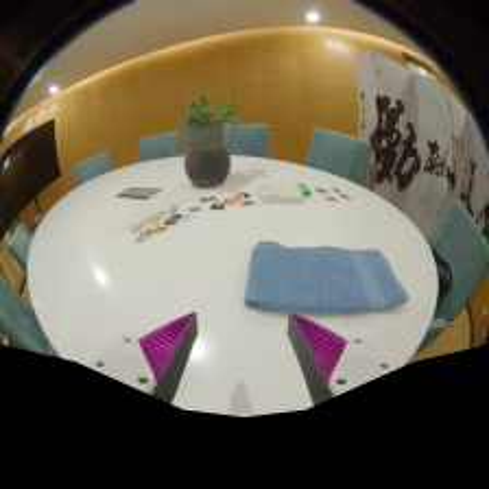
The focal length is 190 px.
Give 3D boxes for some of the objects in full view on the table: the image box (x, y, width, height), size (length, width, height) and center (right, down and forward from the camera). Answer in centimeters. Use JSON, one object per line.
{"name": "blue towel", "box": [244, 242, 164, 70], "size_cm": [34.1, 16.9, 2.8], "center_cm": [18.0, 6.6, 35.8]}

